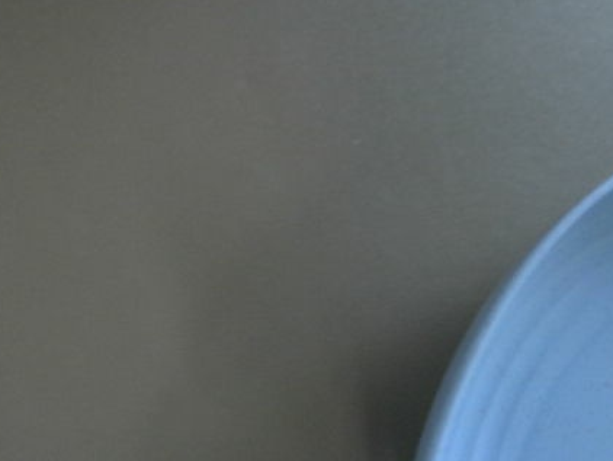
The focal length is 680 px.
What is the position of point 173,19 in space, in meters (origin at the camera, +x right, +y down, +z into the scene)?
(-0.033, -0.052, 0.171)

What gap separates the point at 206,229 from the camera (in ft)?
0.562

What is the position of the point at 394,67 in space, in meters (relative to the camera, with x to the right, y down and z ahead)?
(0.024, -0.045, 0.185)

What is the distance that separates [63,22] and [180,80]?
0.097ft

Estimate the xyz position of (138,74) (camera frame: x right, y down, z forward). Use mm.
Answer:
(-41, -38, 169)

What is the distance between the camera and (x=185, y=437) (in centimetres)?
16.8

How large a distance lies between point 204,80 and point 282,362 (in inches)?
2.92

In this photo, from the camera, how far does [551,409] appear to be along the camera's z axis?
0.180 metres

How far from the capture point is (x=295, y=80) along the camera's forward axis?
0.584ft

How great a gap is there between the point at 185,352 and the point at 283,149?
0.057 meters

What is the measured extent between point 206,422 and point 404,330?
0.187 ft

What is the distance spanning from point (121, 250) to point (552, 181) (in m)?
0.123

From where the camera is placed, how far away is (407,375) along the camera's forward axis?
183 mm

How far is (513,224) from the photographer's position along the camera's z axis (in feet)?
0.632

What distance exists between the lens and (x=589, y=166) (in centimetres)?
20.0

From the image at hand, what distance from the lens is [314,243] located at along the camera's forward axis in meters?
0.178

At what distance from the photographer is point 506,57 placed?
0.194 metres

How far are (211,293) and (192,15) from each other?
7.0 centimetres
